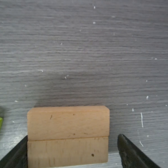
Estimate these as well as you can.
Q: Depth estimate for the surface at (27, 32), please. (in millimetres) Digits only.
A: 88
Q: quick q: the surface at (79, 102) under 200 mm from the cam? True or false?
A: True
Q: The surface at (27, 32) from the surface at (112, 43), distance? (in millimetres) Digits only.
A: 85
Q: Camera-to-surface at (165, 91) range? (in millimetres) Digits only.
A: 115
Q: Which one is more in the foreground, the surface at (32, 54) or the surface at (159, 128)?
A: surface at (32, 54)
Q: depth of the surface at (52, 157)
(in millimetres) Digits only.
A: 83
